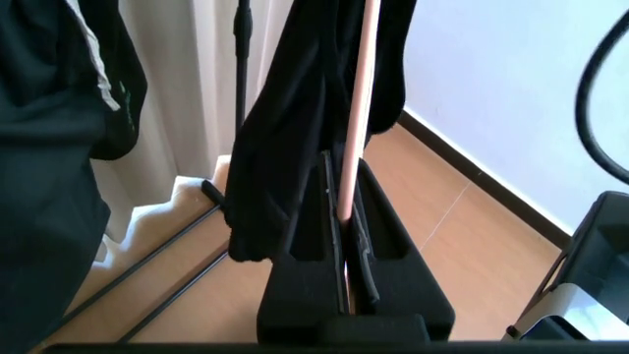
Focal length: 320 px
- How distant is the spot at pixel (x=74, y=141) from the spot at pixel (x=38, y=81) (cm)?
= 7.3
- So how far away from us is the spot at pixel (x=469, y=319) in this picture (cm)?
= 122.6
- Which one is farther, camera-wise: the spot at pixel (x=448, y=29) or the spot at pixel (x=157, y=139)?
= spot at pixel (x=448, y=29)
